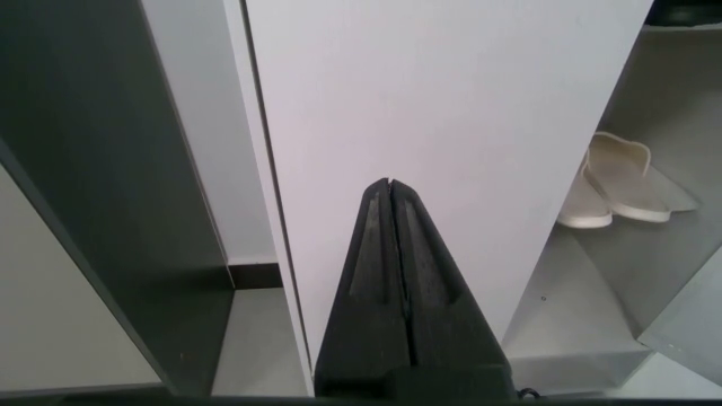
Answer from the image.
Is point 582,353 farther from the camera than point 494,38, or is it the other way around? Point 582,353
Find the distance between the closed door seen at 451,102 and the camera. 25.5 cm
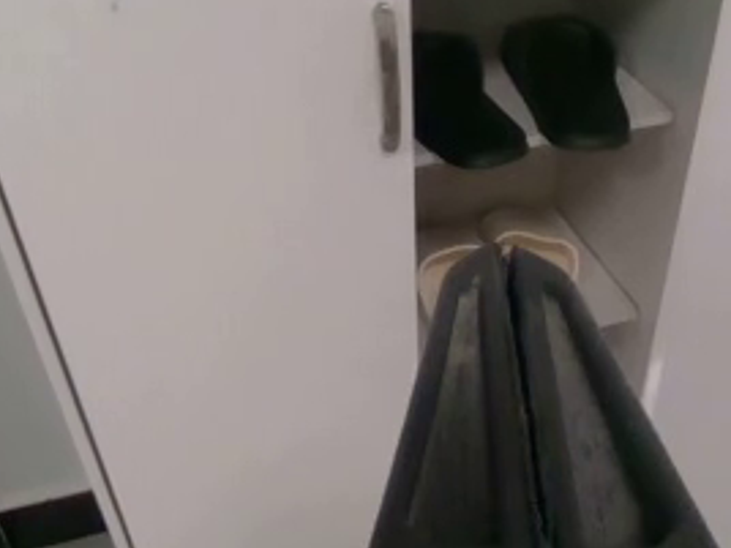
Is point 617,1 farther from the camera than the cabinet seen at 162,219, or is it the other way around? Point 617,1
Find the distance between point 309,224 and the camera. 58.9 cm
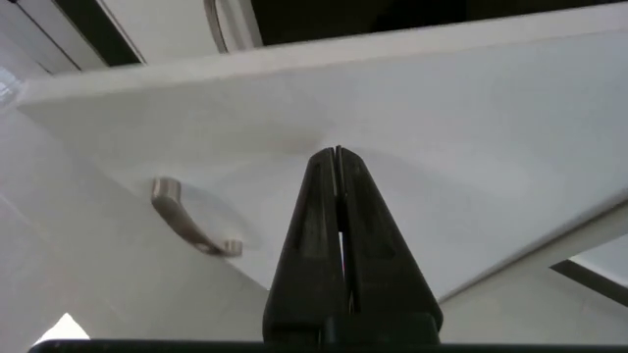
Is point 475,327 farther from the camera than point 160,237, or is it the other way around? Point 160,237
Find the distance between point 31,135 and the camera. 131.3 cm
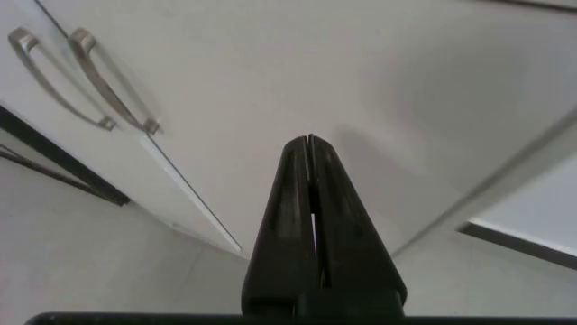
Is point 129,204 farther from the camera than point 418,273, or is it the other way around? Point 129,204
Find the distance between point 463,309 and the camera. 75.4 cm
